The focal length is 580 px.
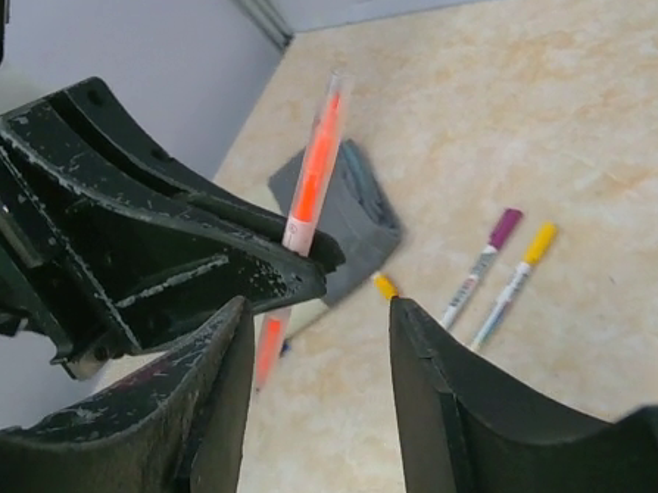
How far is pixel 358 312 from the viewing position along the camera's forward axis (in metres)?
0.567

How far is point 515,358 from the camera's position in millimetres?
452

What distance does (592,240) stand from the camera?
46.2 cm

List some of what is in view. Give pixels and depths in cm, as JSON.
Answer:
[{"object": "orange pen", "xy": [317, 156], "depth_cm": 17.9}, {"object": "yellow-capped pen", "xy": [515, 280], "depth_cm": 47.5}, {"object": "magenta-capped pen", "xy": [486, 261], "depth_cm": 50.2}]

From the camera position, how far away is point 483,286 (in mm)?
499

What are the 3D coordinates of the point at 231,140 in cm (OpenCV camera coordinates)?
(-15.9, -17.5, 94.8)

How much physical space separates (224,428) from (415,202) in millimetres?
507

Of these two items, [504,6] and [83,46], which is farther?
[83,46]

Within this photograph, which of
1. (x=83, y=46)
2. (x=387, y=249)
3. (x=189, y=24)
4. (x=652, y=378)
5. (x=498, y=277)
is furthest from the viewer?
(x=189, y=24)

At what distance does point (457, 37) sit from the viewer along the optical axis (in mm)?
689

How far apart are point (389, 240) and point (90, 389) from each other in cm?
52.2

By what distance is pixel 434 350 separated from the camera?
0.343 ft

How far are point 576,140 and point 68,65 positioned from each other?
0.633 metres

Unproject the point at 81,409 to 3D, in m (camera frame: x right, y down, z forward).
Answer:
(-0.034, 0.023, 0.081)

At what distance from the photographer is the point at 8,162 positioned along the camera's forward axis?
0.636 ft

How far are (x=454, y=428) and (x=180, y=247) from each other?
0.492 feet

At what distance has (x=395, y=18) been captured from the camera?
0.786 m

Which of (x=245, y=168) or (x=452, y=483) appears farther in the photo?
(x=245, y=168)
